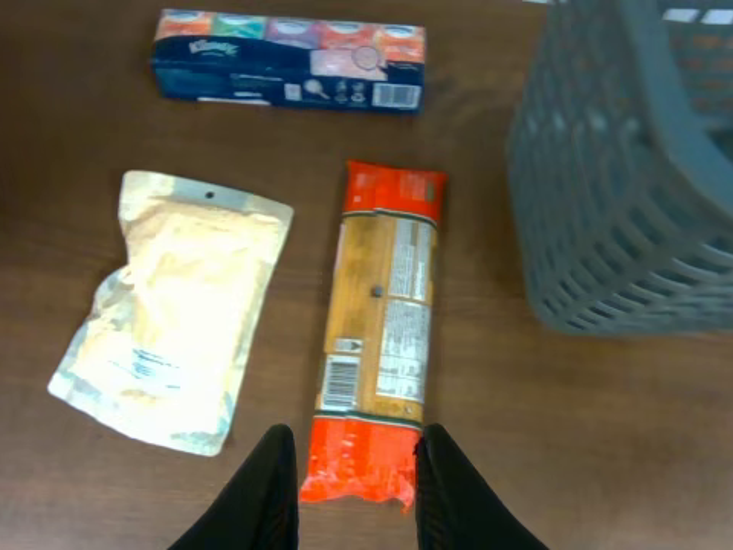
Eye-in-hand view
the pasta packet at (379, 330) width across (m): 0.086
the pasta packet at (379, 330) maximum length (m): 0.284
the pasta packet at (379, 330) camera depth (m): 0.408
